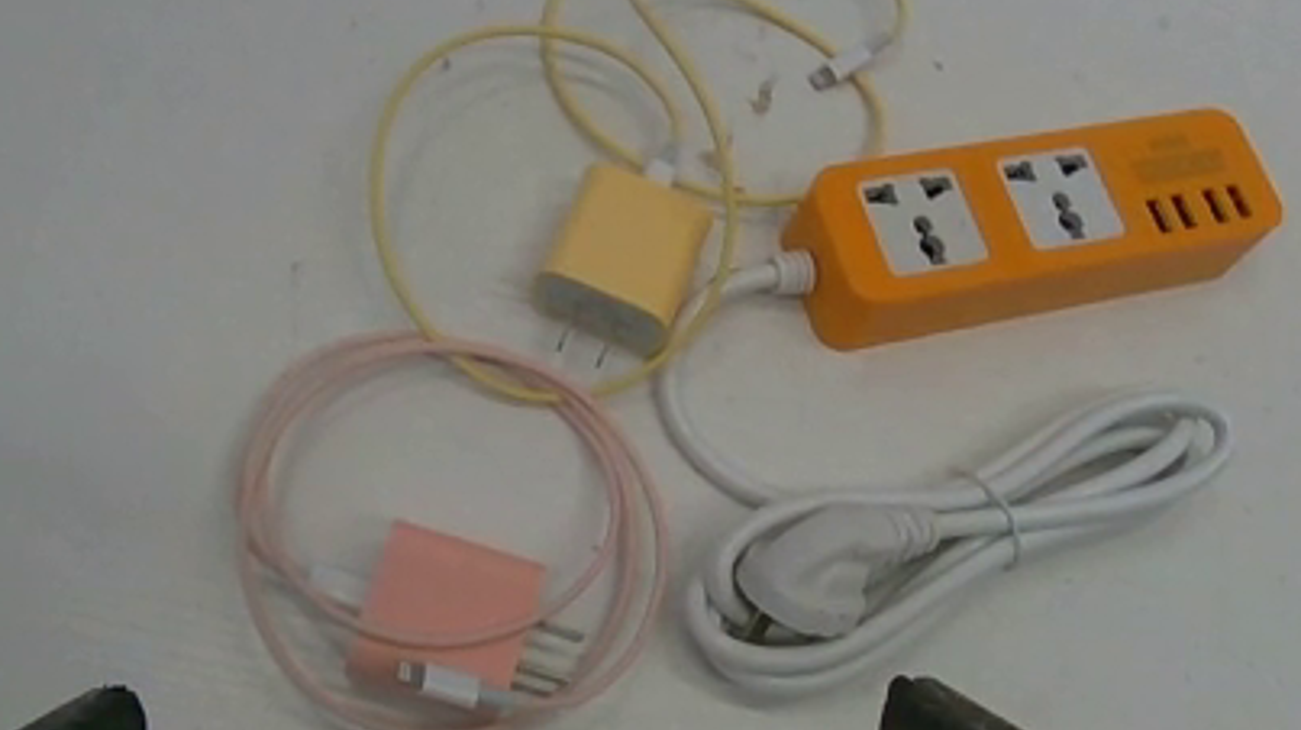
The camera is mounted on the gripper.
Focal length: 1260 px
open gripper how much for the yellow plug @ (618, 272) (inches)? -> 1.6
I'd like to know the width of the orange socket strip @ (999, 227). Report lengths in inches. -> 2.1
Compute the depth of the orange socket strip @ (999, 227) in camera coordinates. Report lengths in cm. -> 38.3
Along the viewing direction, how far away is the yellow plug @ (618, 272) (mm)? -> 361
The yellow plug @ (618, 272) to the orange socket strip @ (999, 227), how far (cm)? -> 12.0
